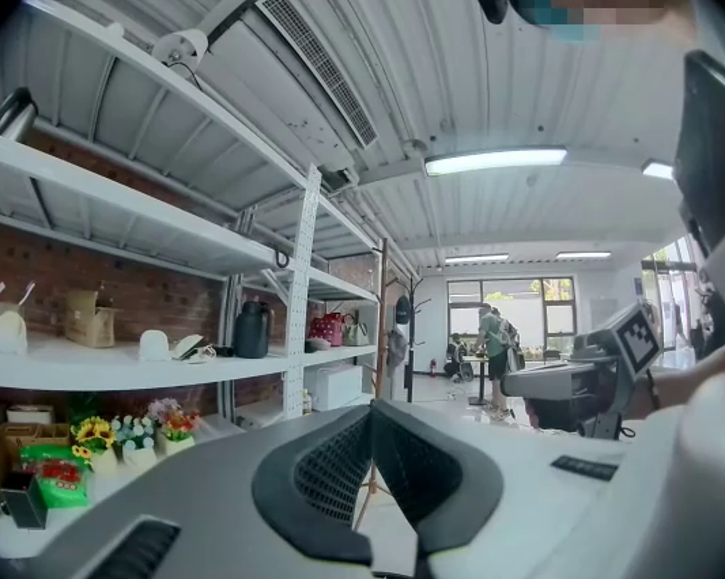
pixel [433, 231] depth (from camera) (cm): 346
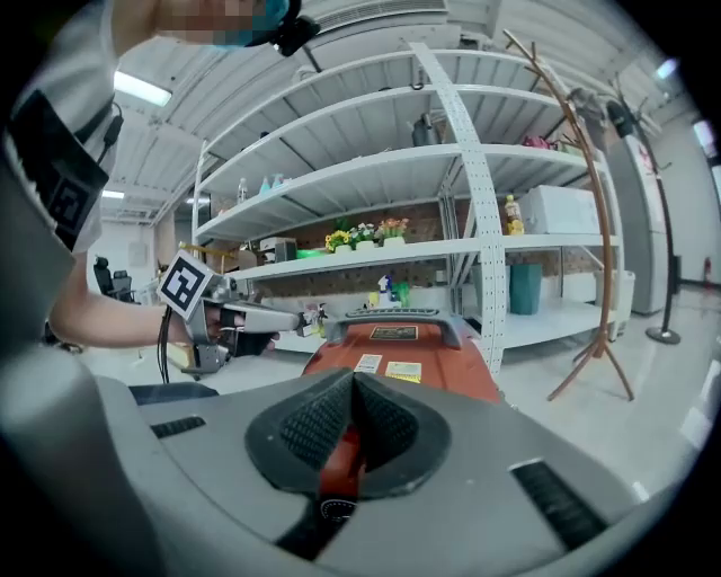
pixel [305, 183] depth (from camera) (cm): 74
